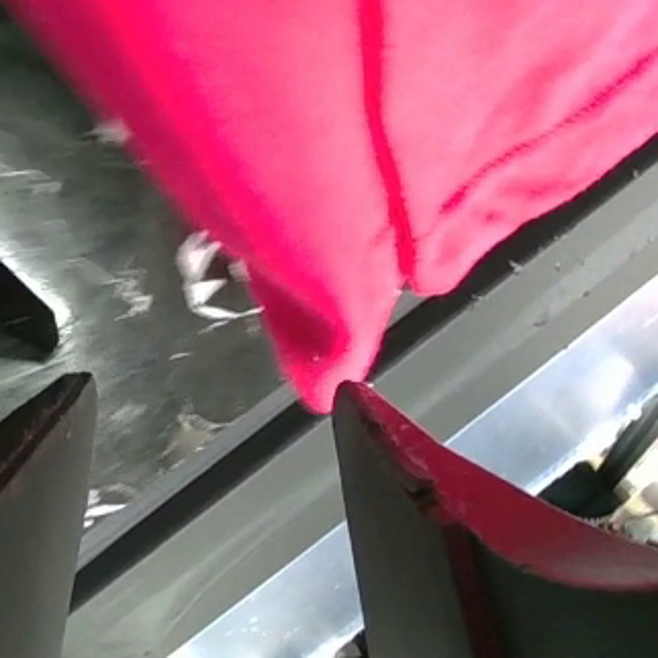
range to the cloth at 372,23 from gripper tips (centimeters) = 7.1
